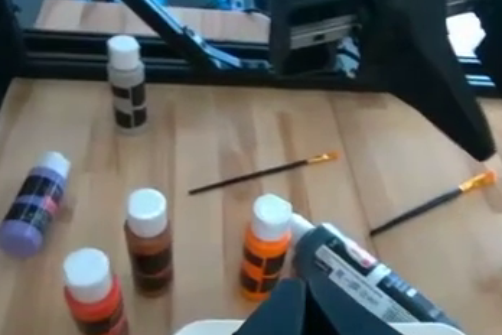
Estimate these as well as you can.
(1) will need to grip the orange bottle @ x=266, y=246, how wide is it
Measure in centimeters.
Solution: 3.2 cm
